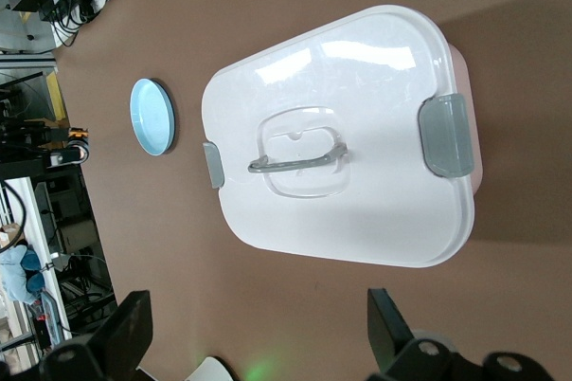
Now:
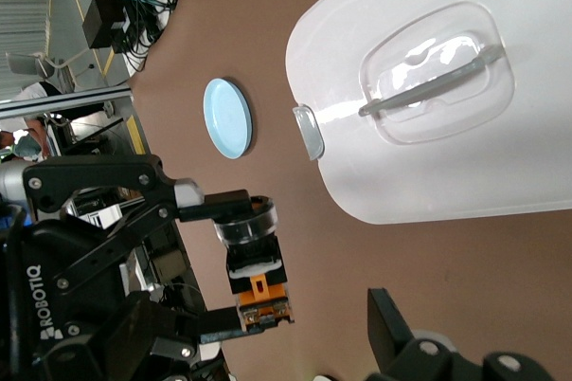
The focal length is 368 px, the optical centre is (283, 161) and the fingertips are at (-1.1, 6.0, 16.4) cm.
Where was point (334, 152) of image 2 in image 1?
[231, 186]
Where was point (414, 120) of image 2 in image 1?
[289, 179]
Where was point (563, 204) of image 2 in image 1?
[382, 261]
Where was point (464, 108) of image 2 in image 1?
[320, 181]
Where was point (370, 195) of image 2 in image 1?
[255, 226]
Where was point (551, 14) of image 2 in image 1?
[373, 137]
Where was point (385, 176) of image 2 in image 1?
[268, 214]
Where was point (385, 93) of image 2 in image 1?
[272, 154]
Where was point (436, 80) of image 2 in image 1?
[300, 161]
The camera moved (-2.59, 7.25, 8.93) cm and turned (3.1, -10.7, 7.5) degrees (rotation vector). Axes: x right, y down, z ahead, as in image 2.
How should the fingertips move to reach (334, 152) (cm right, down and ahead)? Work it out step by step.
Match in image 1: (231, 186)
Lens distortion: small
Without the rotation = (231, 186) rotated by (-3.1, 10.7, -7.5) degrees = (305, 208)
Disparity in y = 208 - 152 = 56 px
Pixels from centre = 208 - 161 = 47 px
Depth = (focal length * move down - pixels from centre * move ahead) / disparity = (368 * 7.25 - 47 * 8.93) / 56 = (2668 - 419.71) / 56 = 2248.29 / 56 = 40.1 cm
Right of the camera = (x - centre x) * depth / focal length = (334 - 283) * 40.1 / 368 = 5.6 cm
Down from the camera = (y - centre y) * depth / focal length = (152 - 161) * 40.1 / 368 = -1.0 cm
Offset = (right, down, depth) - fingertips = (5.6, -1.0, 40.1) - (-1.1, 6.0, 16.4) = (6.7, -7.0, 23.7) cm
If I closed now, would that point be between the fingertips? no
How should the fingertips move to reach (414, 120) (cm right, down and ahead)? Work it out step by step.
Match in image 1: (289, 179)
Lens distortion: small
Without the rotation = (289, 179) rotated by (-3.1, 10.7, -7.5) degrees = (362, 194)
Disparity in y = 194 - 120 = 74 px
Pixels from centre = 194 - 161 = 33 px
Depth = (focal length * move down - pixels from centre * move ahead) / disparity = (368 * 7.25 - 33 * 8.93) / 74 = (2668 - 294.69) / 74 = 2373.31 / 74 = 32.1 cm
Right of the camera = (x - centre x) * depth / focal length = (414 - 283) * 32.1 / 368 = 11.4 cm
Down from the camera = (y - centre y) * depth / focal length = (120 - 161) * 32.1 / 368 = -3.6 cm
Offset = (right, down, depth) - fingertips = (11.4, -3.6, 32.1) - (-1.1, 6.0, 16.4) = (12.5, -9.6, 15.7) cm
If I closed now, would that point be between the fingertips? no
